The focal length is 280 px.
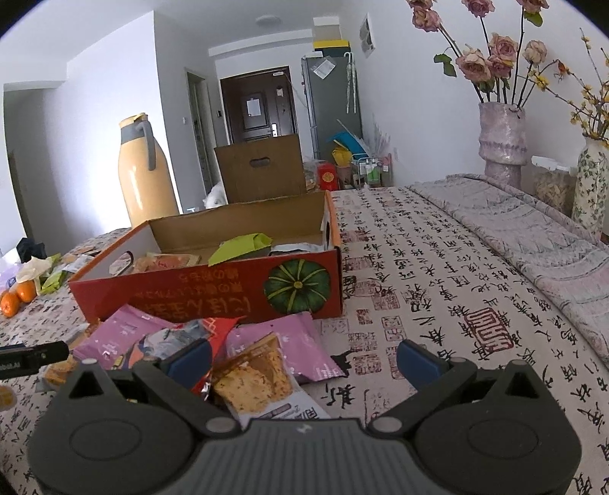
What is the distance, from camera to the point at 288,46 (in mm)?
3523

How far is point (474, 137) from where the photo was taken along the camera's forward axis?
2.622 ft

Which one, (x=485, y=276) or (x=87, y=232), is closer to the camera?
(x=485, y=276)

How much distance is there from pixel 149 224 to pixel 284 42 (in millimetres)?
4710

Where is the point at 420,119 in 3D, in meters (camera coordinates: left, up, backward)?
(-0.602, 0.813, -1.236)

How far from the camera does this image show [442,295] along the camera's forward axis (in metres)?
0.265

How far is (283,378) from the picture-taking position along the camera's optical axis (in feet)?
0.540

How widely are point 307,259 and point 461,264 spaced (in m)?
0.207

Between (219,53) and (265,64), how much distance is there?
0.799 m

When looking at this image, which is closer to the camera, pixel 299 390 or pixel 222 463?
pixel 222 463

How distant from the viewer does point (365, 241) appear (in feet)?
1.339

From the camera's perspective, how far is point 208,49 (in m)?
3.281

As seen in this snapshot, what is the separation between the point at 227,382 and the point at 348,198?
56.1cm

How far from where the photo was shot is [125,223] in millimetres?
2732

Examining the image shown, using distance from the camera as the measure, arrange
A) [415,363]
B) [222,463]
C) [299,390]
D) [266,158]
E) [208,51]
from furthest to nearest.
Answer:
1. [208,51]
2. [266,158]
3. [299,390]
4. [415,363]
5. [222,463]

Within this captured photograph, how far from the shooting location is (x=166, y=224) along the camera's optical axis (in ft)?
1.475

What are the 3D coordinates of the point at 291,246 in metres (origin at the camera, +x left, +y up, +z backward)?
(0.017, 0.034, -0.335)

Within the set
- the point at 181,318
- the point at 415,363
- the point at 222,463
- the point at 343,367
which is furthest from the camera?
the point at 181,318

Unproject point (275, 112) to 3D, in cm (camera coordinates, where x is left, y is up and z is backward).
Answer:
(51.0, 271.3, -417.8)

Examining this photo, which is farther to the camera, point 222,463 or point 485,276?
point 485,276

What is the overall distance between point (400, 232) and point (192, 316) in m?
0.322

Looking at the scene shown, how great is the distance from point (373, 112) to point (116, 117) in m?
2.599

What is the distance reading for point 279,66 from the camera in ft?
12.243
